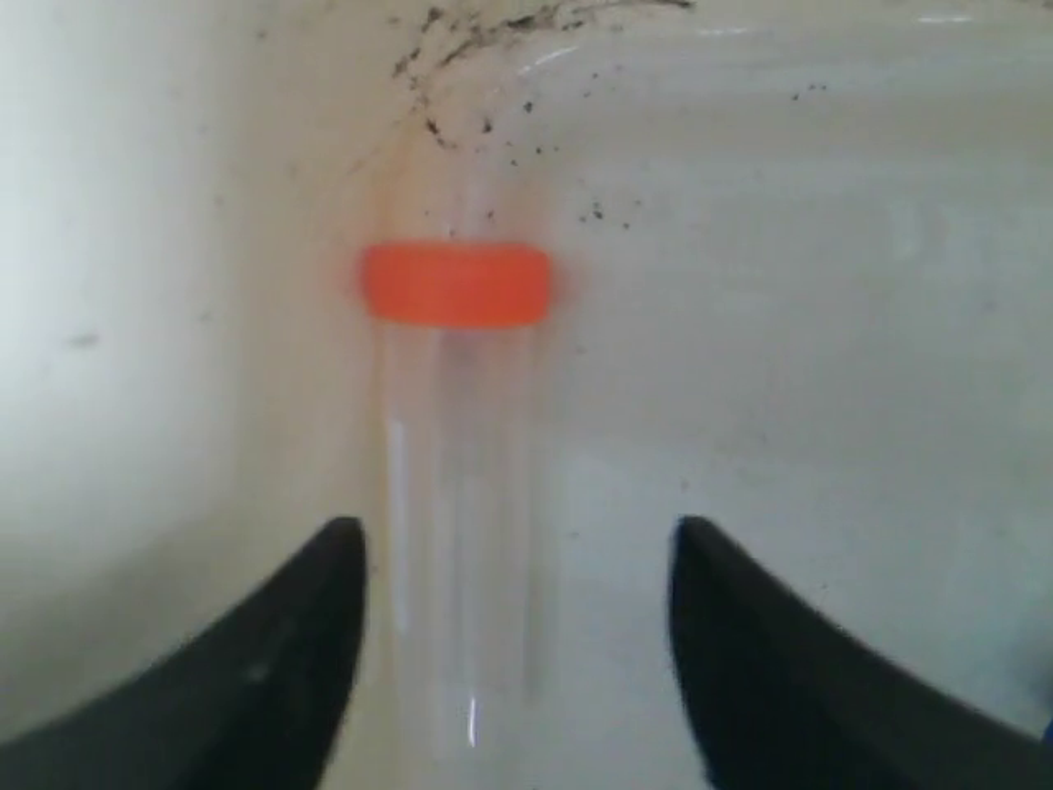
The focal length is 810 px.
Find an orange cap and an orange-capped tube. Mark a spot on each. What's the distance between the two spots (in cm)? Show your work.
Orange cap: pixel (433, 283), depth: about 14.1 cm
Orange-capped tube: pixel (458, 308), depth: about 14.1 cm
Gap in the image plane: about 0.6 cm
Depth gap = 14.1 - 14.1 = 0.0 cm
Distance = sqrt(gap in the image plane^2 + depth gap^2) = sqrt(0.6^2 + 0.0^2) = 0.6 cm
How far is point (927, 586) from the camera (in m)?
0.142
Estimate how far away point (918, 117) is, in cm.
13.2
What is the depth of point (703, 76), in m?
0.140
